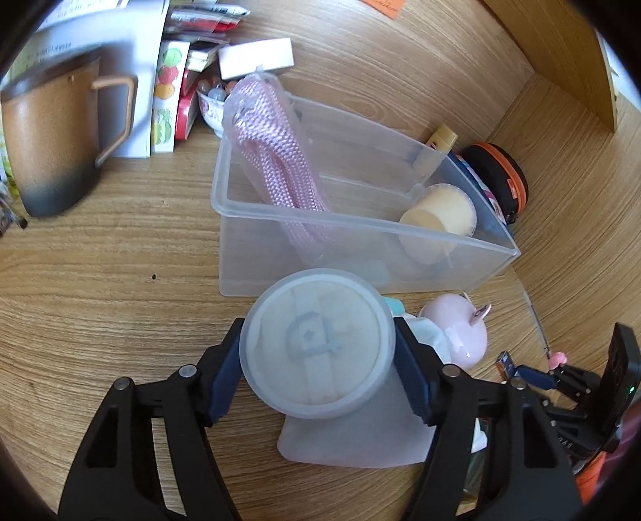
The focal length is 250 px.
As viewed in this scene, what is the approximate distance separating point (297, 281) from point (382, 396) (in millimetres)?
63

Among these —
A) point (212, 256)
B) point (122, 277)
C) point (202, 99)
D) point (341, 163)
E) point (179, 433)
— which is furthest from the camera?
point (341, 163)

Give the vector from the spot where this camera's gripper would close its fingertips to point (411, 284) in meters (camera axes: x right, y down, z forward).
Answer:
(0.070, -0.016, 0.050)

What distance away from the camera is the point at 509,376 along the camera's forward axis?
0.178 metres

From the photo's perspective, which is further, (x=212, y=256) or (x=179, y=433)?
(x=212, y=256)

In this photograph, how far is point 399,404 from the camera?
0.088 m

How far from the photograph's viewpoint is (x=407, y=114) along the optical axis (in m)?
0.332

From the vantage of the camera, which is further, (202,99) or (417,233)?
(202,99)

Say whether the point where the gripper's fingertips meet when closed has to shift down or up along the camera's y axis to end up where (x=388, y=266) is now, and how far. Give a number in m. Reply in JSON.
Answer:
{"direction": "up", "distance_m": 0.031}

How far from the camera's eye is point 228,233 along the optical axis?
9.0 cm

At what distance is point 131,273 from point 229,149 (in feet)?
0.308

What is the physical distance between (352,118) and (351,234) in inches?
6.36

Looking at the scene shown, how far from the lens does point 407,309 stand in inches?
7.36

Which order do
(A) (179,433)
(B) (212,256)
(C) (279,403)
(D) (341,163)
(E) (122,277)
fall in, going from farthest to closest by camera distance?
(D) (341,163)
(B) (212,256)
(E) (122,277)
(C) (279,403)
(A) (179,433)

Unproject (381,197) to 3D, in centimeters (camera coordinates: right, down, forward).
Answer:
(7.2, -7.3, 27.7)

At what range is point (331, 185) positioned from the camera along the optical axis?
24.9cm

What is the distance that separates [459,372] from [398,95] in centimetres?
37.7

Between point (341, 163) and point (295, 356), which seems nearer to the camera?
point (295, 356)

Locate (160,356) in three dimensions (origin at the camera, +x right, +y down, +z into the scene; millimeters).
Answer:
(-81, 49, 99)

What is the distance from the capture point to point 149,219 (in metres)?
0.141

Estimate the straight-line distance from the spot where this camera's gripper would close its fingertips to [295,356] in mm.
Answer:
45

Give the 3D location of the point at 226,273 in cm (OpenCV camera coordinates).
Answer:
(-4.7, 0.7, 11.6)

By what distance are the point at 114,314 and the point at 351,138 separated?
0.811 ft

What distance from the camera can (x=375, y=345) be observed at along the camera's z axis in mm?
86

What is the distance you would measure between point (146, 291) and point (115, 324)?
0.028m

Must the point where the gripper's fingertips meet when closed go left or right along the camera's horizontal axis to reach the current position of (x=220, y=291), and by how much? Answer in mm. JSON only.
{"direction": "left", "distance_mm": 56}

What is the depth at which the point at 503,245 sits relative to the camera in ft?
0.643
